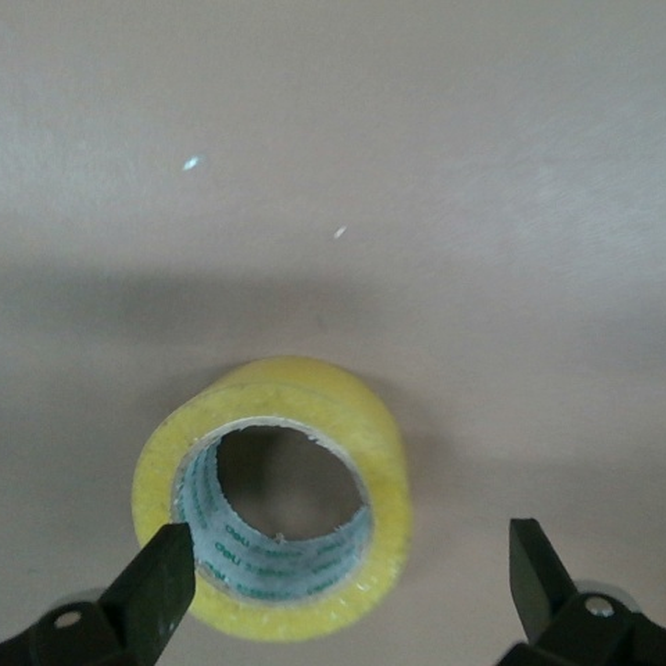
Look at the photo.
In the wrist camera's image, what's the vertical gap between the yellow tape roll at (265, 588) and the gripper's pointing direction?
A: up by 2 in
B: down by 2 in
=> B
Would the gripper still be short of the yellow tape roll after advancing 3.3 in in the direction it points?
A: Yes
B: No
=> B
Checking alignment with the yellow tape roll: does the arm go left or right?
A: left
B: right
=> A
